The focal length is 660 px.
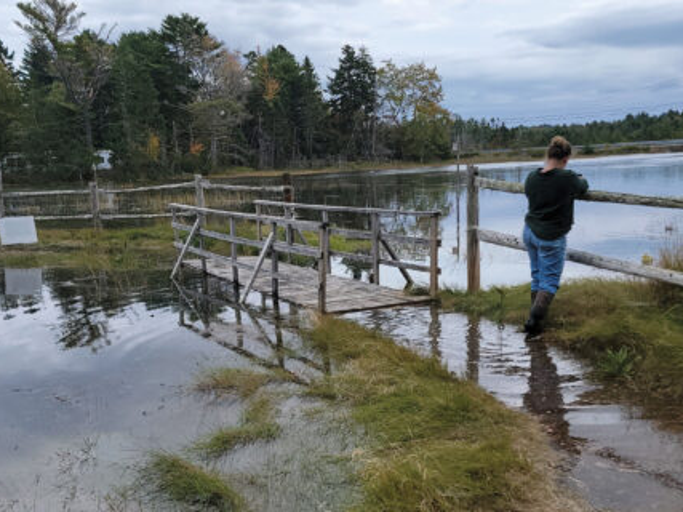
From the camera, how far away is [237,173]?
65631 millimetres

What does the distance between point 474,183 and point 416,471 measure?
17.5ft

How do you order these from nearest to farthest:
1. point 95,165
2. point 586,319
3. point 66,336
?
point 586,319
point 66,336
point 95,165

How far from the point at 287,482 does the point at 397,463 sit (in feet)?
2.27

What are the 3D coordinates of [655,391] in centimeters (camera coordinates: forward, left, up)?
(508, -237, -102)

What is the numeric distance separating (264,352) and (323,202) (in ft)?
86.1

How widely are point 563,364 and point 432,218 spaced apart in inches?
109

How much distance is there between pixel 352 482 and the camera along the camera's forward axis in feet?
12.9

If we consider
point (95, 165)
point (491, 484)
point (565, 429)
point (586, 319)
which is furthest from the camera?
point (95, 165)

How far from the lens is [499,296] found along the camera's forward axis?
8186 mm

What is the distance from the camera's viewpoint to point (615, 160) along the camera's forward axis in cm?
6431

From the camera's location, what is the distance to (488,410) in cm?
476

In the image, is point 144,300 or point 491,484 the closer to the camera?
point 491,484

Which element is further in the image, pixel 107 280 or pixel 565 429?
pixel 107 280

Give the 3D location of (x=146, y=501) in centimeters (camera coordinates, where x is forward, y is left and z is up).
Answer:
(388, 116, -146)

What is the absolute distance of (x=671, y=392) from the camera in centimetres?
497

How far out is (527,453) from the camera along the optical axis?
13.4 ft

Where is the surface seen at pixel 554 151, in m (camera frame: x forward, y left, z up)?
(6.24, -1.99, 0.98)

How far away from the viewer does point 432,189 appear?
130 ft

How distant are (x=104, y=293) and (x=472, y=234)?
580 centimetres

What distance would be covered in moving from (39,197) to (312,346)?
3356cm

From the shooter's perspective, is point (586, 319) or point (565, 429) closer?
point (565, 429)

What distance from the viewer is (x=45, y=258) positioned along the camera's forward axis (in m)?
14.4
